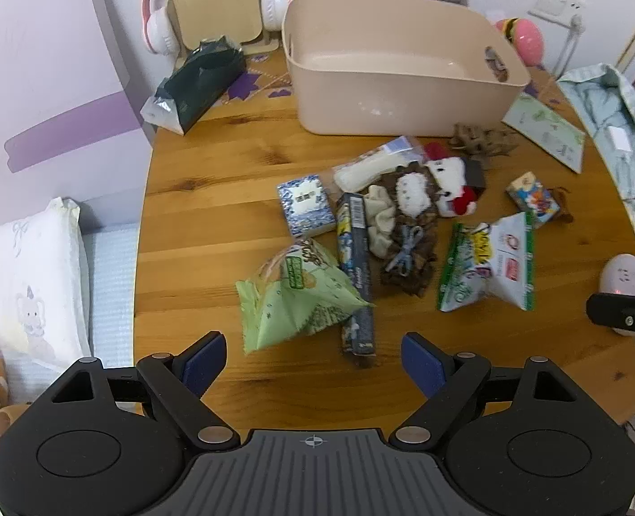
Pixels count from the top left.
Q1. What's the distance to the spot at pixel 72,229 from the camera position? Reply in plain English.
A1. The camera is 781mm from the spot at pixel 72,229.

Q2. What's the distance to the spot at pixel 233,180 from the camera position? Reply in plain English.
A2. The camera is 378mm from the spot at pixel 233,180.

Q3. What's the distance to the spot at pixel 112,45 from the camera position? Reply in plain English.
A3. The camera is 453mm from the spot at pixel 112,45.

